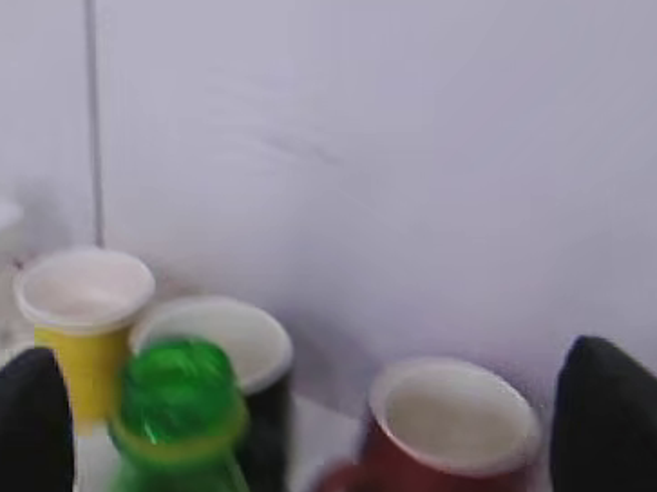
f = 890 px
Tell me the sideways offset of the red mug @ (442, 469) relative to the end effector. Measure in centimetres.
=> 5.7 right
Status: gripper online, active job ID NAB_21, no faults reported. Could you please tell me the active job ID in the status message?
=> NAB_21
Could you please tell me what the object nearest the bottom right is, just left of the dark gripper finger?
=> It is a red cup with a whitish rim and interior.
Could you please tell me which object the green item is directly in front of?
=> The green item is in front of a black cup with a white rim.
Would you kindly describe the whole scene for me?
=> The blurry view shows several cups with white rims, coloured yellow, black and red, along with a shiny green object that looks like the top of a bottle. They stand in front of a plain, pale wall or panel with a thin vertical line at the left. Dark gripper fingers show at the lower left and right edges.
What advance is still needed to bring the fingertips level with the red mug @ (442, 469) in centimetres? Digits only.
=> 20.7
